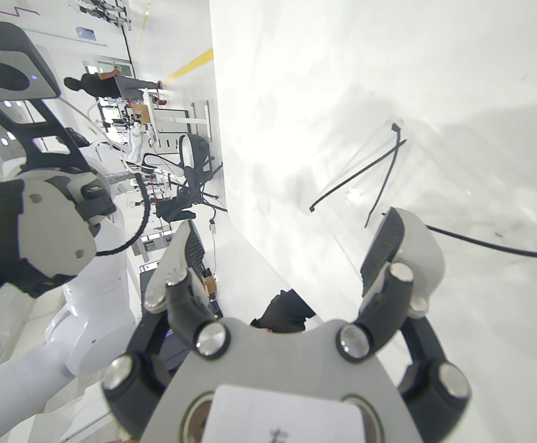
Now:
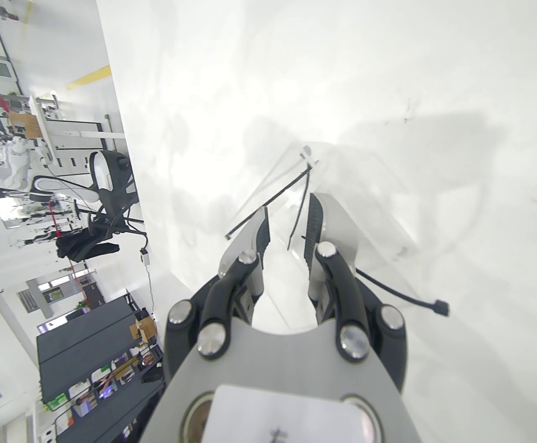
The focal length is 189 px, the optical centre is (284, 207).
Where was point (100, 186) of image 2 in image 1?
[185, 164]
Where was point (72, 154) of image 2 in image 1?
[167, 137]
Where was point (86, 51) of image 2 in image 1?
[180, 46]
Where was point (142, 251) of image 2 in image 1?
[211, 221]
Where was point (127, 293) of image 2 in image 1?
hidden
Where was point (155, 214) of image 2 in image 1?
[236, 185]
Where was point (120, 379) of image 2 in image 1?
hidden
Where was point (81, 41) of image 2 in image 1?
[177, 38]
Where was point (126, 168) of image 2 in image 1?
[204, 149]
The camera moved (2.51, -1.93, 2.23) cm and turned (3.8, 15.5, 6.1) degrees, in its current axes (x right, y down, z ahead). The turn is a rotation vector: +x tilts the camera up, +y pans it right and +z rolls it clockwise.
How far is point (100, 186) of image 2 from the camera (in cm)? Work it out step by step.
Match in image 1: (185, 164)
Lens distortion: small
Corrected for the turn = (185, 164) rotated by (-3.8, -15.5, -6.1) degrees = (104, 185)
Parallax in x = 104 - 100 = 4 px, too small to triangulate
Depth ≈ 215.0 cm
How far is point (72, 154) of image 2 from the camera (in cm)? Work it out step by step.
Match in image 1: (167, 137)
Lens distortion: small
Corrected for the turn = (167, 137) rotated by (-3.8, -15.5, -6.1) degrees = (75, 154)
Parallax in x = 75 - 72 = 3 px, too small to triangulate
Depth ≈ 230.6 cm
